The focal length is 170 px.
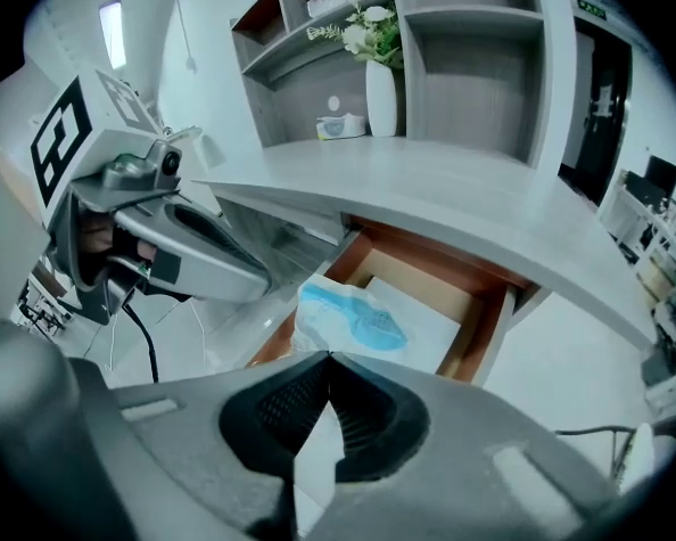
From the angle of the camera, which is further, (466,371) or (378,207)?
(466,371)

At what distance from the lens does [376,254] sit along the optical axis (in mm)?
253

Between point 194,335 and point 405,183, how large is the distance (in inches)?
47.91

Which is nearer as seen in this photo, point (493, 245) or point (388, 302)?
point (493, 245)

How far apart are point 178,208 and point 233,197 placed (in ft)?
1.235

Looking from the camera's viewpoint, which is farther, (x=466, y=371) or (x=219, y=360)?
(x=219, y=360)

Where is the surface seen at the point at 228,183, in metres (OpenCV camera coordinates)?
(-0.187, -0.148, 0.245)

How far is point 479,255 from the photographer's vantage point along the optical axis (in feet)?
0.250

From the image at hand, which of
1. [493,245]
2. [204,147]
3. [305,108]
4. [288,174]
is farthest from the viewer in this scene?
[204,147]

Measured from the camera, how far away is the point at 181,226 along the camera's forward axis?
77 millimetres

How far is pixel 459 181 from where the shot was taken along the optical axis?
123 millimetres

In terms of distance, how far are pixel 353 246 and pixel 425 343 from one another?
0.139m

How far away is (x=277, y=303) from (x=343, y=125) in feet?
2.885

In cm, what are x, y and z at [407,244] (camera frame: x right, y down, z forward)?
(8.7, -3.2, 20.4)

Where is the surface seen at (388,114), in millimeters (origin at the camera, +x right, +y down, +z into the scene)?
(126, -379, 324)

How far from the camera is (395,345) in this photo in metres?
0.115

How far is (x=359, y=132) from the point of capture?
1.324 feet

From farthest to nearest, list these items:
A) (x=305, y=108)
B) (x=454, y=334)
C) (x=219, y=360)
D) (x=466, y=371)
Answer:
(x=219, y=360)
(x=305, y=108)
(x=454, y=334)
(x=466, y=371)

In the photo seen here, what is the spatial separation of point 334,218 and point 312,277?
0.093 meters

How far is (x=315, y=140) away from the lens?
0.480m

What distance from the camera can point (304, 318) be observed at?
131 millimetres

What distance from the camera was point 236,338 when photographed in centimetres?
80.6

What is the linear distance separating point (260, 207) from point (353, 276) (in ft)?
0.807
